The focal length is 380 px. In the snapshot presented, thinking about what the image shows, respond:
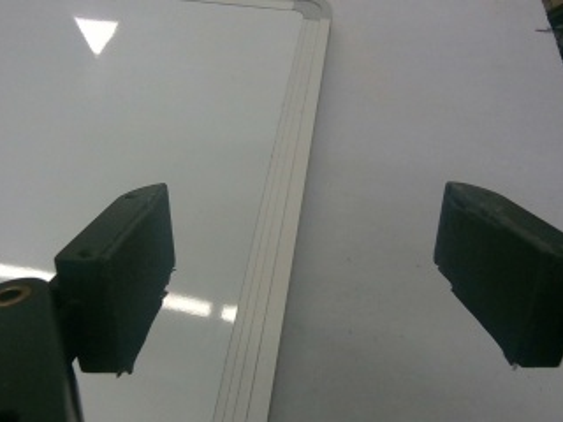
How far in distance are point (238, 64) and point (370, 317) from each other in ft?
0.497

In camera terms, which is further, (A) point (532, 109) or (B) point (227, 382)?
(A) point (532, 109)

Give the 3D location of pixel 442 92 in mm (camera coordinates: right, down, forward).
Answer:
(87, -64, 207)

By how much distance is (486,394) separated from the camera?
13.0cm

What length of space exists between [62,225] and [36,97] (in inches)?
3.31

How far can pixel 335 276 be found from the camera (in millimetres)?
150

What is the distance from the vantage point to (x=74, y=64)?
0.688 ft

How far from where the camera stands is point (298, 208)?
0.158m

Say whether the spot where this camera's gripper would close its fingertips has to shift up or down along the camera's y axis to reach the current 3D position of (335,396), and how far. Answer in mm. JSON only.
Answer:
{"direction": "down", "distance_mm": 54}

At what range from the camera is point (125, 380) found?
0.420ft

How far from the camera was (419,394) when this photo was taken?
129 millimetres

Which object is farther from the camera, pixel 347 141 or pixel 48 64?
pixel 48 64

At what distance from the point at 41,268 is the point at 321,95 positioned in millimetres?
152

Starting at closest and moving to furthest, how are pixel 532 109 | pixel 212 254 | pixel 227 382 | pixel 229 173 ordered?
pixel 227 382, pixel 212 254, pixel 229 173, pixel 532 109

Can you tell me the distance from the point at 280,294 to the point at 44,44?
201mm

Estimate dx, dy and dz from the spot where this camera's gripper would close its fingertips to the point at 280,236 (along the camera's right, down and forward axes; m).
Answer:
(-0.008, 0.002, 0.040)

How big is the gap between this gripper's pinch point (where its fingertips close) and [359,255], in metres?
0.050

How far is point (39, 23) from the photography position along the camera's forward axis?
22.7cm

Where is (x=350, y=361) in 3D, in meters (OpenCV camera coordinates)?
(0.024, 0.053, 0.134)

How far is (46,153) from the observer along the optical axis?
0.176 m

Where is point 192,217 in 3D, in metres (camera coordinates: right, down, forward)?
(-0.038, 0.003, 0.161)

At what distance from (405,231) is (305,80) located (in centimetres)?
9.4

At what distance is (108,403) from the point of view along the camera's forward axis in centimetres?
12.4

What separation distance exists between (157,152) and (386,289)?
0.118 meters

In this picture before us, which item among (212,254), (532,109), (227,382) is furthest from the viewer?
(532,109)

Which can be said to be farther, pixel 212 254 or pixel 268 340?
pixel 212 254

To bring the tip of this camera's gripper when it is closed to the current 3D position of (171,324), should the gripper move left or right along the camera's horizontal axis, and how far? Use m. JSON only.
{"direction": "left", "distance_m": 0.048}
